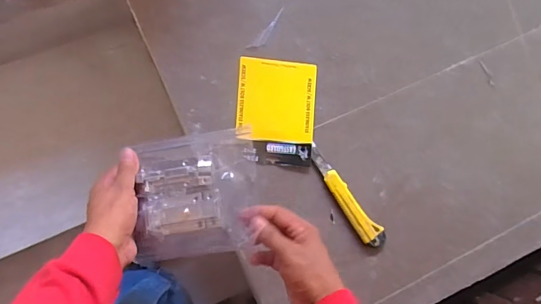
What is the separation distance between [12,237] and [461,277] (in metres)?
0.796

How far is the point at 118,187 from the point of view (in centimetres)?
46.1

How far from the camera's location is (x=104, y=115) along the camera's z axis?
0.767m

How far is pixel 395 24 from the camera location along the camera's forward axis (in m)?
0.736

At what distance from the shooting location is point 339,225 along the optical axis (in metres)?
0.672

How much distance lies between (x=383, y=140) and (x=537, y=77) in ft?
1.213

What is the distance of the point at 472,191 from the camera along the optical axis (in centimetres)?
72.8

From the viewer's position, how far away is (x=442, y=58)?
0.756 m

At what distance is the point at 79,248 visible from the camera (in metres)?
0.396

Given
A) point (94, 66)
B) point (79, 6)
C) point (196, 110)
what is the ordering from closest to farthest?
1. point (196, 110)
2. point (79, 6)
3. point (94, 66)

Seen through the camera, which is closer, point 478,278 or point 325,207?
point 325,207

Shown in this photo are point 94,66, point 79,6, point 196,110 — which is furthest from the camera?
point 94,66

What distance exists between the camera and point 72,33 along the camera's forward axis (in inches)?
29.44

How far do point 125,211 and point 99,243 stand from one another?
0.047 metres

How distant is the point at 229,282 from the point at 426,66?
2.115 ft

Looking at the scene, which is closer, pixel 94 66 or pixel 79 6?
pixel 79 6

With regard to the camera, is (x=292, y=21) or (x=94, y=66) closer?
(x=292, y=21)

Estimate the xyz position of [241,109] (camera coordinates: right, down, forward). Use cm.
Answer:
(-4.5, -6.5, 64.2)

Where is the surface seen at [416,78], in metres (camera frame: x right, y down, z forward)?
(0.261, -0.131, 0.735)

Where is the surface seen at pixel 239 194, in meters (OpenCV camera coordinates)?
(-0.036, 0.049, 0.482)

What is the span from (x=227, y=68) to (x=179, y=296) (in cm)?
44.4

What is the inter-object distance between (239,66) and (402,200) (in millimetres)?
351

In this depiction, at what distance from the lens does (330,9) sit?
0.694 metres
